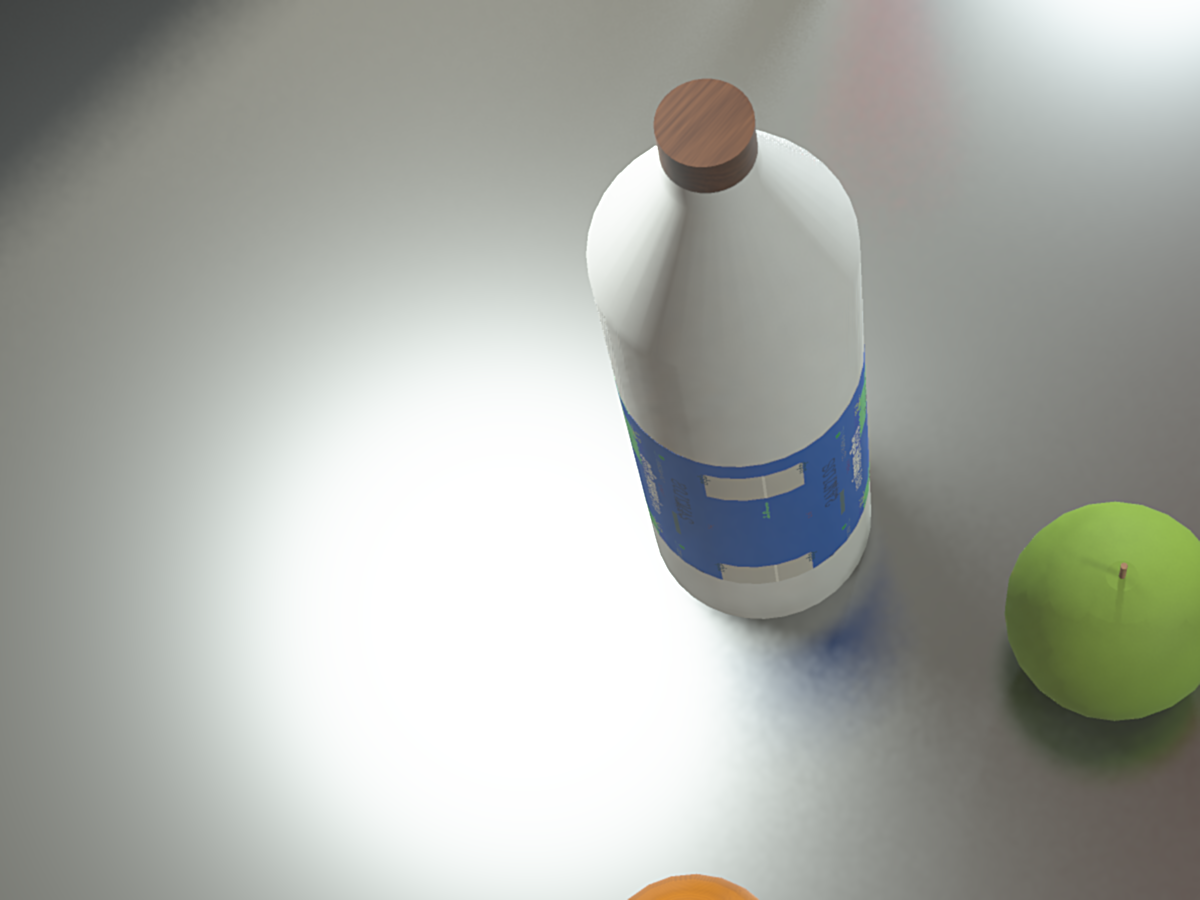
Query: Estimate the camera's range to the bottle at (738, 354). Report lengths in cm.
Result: 80.8
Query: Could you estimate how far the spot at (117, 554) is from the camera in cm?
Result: 106.7
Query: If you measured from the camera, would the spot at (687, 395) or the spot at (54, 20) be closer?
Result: spot at (687, 395)
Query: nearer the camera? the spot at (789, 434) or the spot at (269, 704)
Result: spot at (789, 434)
